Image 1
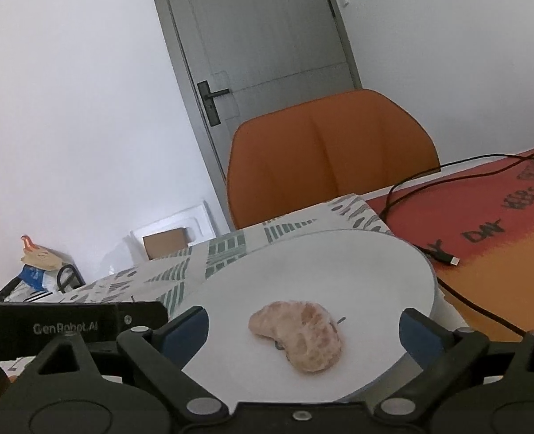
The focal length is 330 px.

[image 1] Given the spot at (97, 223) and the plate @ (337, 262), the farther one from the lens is the spot at (97, 223).
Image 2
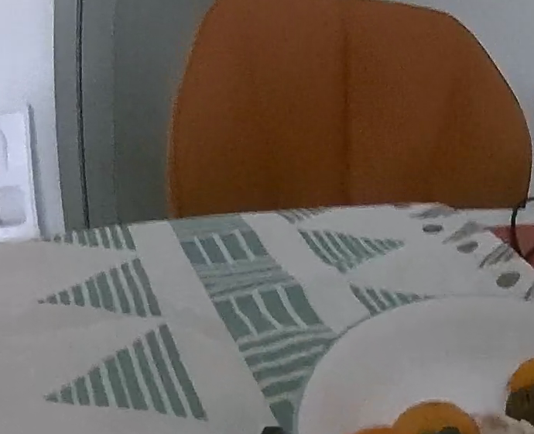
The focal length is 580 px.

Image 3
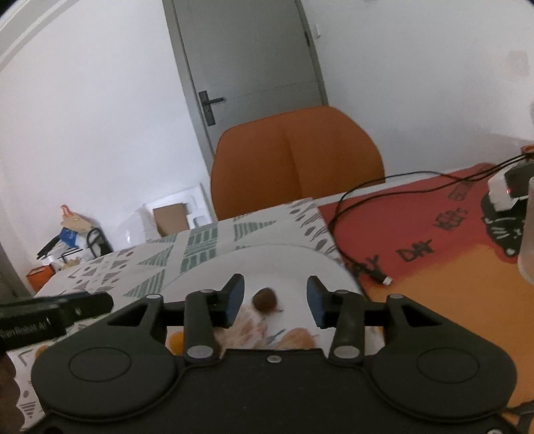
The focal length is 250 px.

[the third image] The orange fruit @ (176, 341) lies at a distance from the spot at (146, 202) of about 6 ft.
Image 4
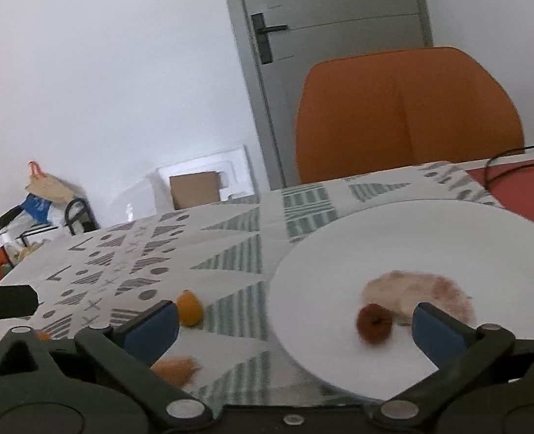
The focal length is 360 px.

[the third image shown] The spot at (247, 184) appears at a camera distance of 2 ft.
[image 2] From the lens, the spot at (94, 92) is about 5 ft away.
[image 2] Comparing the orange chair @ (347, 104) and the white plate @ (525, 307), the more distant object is the orange chair.
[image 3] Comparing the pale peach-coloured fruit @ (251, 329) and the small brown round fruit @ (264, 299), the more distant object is the small brown round fruit.
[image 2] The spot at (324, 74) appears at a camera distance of 2 ft.
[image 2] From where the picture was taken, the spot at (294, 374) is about 1 ft away.
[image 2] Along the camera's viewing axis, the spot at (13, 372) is 1 ft out.
